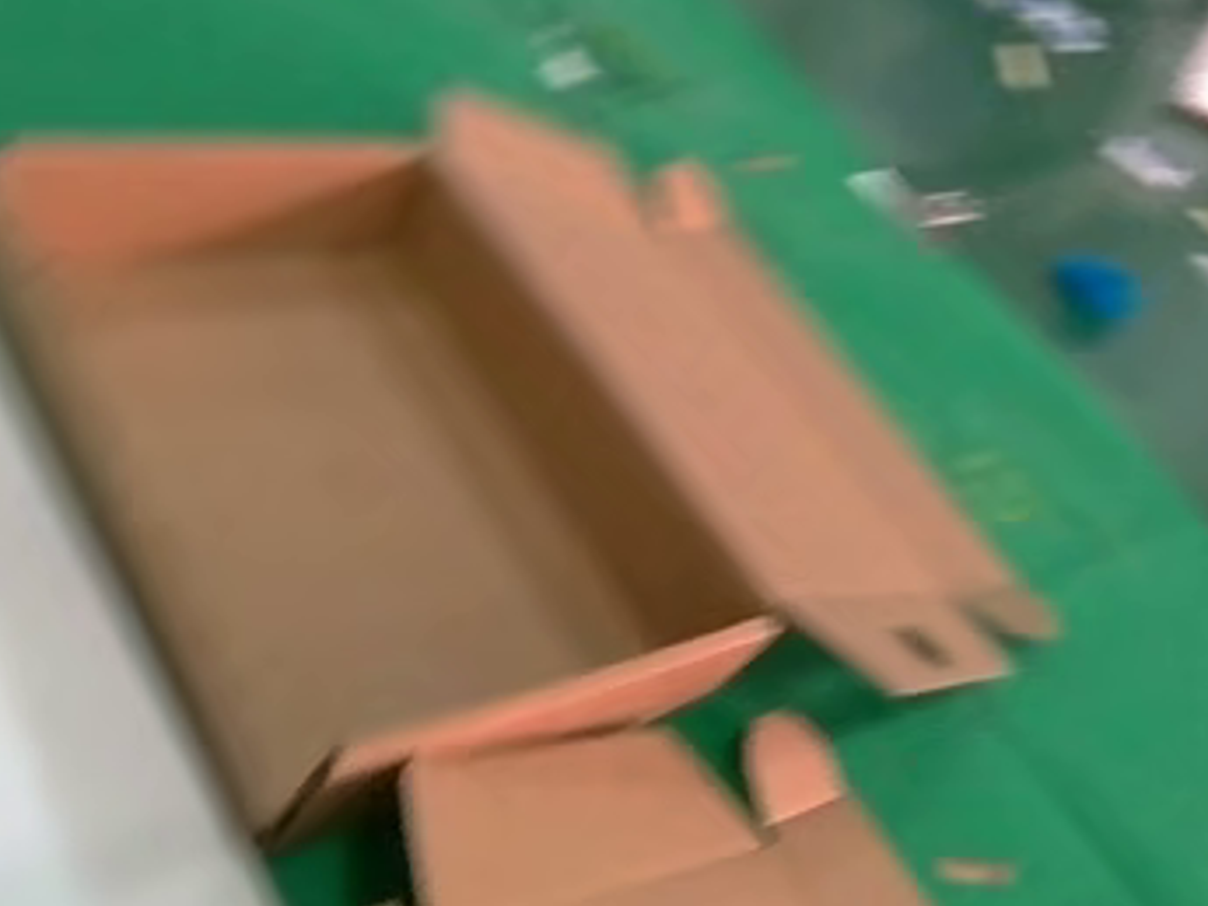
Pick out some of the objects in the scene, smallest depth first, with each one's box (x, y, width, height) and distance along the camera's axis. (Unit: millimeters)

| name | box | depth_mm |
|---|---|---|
| white paper scrap | [539, 49, 60, 42] | 773 |
| white paper scrap | [847, 168, 70, 49] | 855 |
| blue round object | [1050, 255, 91, 74] | 2659 |
| white paper scrap | [1099, 136, 95, 56] | 3386 |

